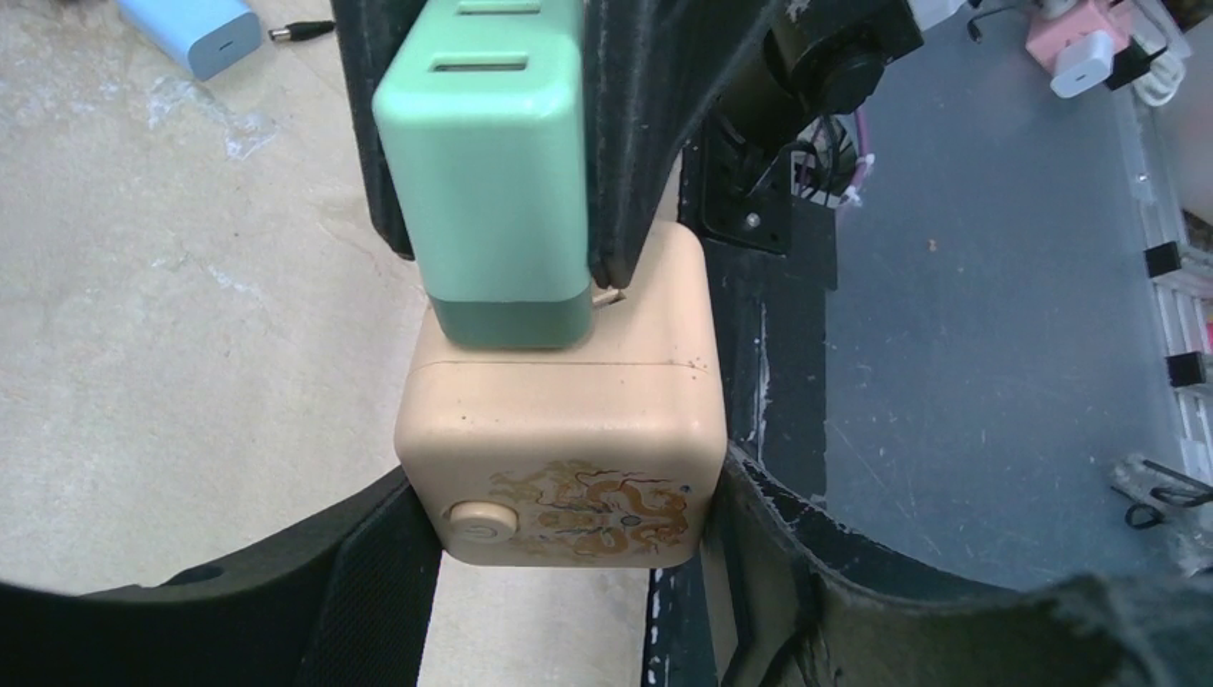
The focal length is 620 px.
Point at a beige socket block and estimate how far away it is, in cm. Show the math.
Pixel: (562, 444)
Opposite edges: (397, 431), (720, 386)
Span in the image = √((720 - 397)² + (431 - 386)²) = 326 px
Actual span ≈ 5.4 cm
Distance = focal length · actual span / span in the image = 620 · 5.4 / 326 = 10.3 cm
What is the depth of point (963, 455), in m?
0.445
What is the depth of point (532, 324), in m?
0.097
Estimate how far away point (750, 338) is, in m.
0.396
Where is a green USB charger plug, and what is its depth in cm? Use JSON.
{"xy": [478, 96], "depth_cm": 7.2}
